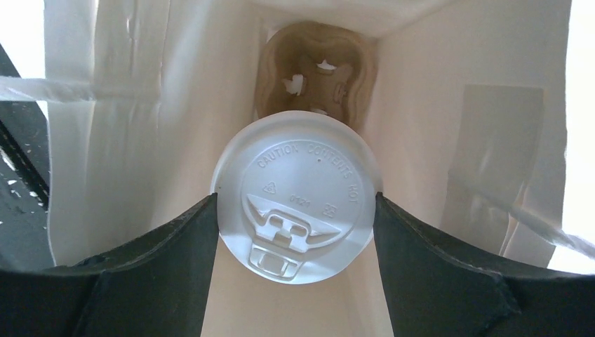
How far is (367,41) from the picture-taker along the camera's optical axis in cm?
22.4

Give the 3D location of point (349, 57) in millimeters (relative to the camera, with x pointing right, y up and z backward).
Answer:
(37, 84, -228)

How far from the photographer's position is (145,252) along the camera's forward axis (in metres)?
0.081

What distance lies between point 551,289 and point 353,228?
103 millimetres

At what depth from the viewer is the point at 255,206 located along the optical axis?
144 millimetres

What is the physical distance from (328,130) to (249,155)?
0.123 feet

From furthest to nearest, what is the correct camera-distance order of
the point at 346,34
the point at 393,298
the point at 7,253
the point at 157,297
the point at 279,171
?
the point at 7,253 > the point at 346,34 > the point at 279,171 > the point at 393,298 > the point at 157,297

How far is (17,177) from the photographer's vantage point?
0.241 m

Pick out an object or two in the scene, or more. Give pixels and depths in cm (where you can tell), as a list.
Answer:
- open brown paper bag [435,112]
- takeout coffee [297,196]: 14.5 cm
- brown cardboard cup carrier [316,76]

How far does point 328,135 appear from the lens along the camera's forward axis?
137mm

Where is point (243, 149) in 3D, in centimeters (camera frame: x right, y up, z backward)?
(-2.5, 0.8, -13.4)

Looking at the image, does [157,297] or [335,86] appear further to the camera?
[335,86]

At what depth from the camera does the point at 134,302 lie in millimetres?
68

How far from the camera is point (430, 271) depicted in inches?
3.29

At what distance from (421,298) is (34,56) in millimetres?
289

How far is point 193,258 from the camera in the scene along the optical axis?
0.105m

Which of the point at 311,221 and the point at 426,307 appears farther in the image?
the point at 311,221
